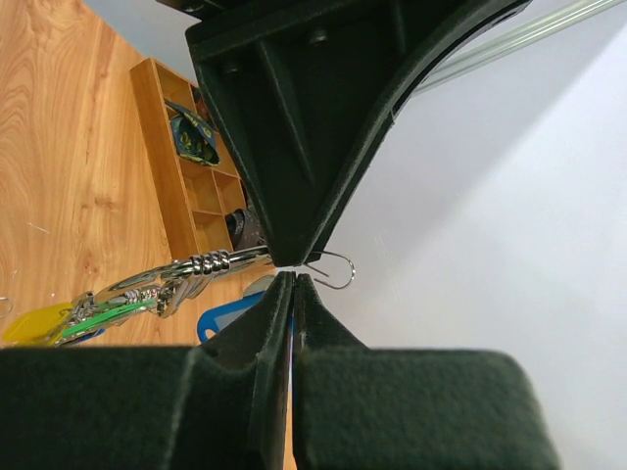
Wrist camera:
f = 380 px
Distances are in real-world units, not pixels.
Q: Could you work out the distance between point <96, 224> and point <83, 263>? Tell me briefly.
A: About 5.5 centimetres, straight-line.
Q: distance from camera to point <515, 348>? Tell me briefly.
A: Roughly 61.9 centimetres from the viewpoint.
Q: Judging from the image, how far is point <515, 348> from point <420, 241>? Tell me briefly.
A: About 24.8 centimetres apart.
